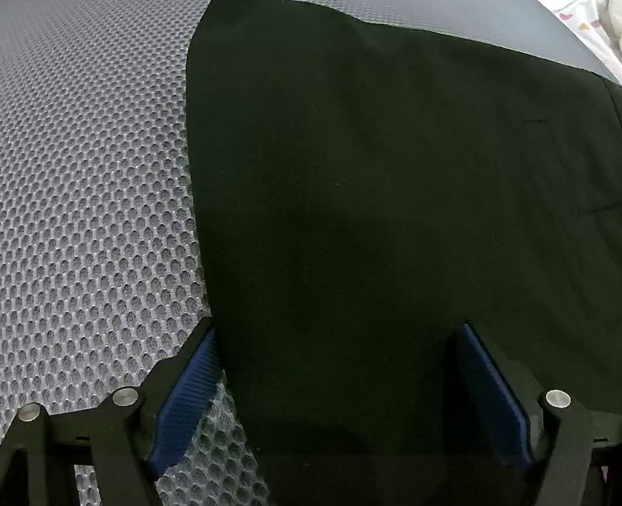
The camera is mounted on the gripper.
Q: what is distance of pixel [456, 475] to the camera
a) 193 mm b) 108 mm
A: b
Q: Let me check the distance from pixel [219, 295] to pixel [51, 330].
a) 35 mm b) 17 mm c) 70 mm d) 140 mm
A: c
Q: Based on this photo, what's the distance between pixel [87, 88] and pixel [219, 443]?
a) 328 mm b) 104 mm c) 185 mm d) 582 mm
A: c
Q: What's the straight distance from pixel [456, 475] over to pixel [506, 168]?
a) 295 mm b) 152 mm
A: b
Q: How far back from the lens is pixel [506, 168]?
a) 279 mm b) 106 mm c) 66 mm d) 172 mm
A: d
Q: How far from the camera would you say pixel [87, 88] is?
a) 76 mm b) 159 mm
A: b
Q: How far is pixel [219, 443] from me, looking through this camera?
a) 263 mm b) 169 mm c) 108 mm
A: c
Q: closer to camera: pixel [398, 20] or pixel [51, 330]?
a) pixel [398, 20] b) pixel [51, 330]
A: b
